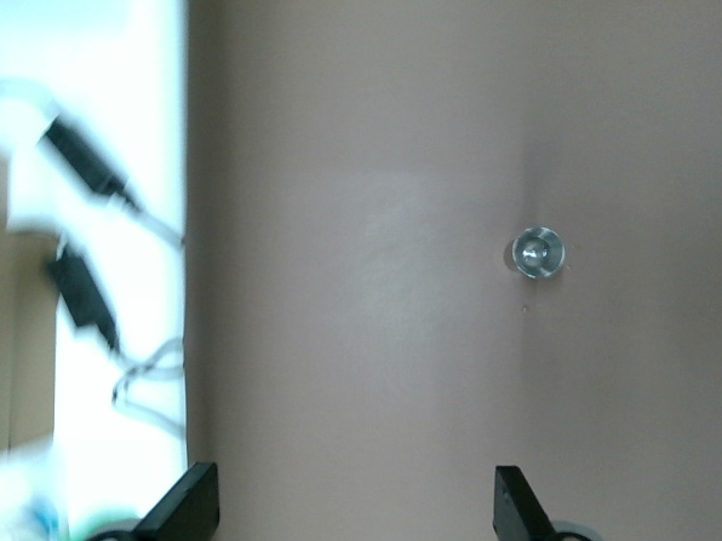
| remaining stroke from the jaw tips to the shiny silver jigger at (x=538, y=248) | 39.1 centimeters |
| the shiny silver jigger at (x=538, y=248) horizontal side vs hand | right |
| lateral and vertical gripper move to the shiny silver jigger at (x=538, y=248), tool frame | 18.5 centimeters to the right; 8.3 centimeters up |
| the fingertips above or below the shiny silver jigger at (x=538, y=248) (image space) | below |
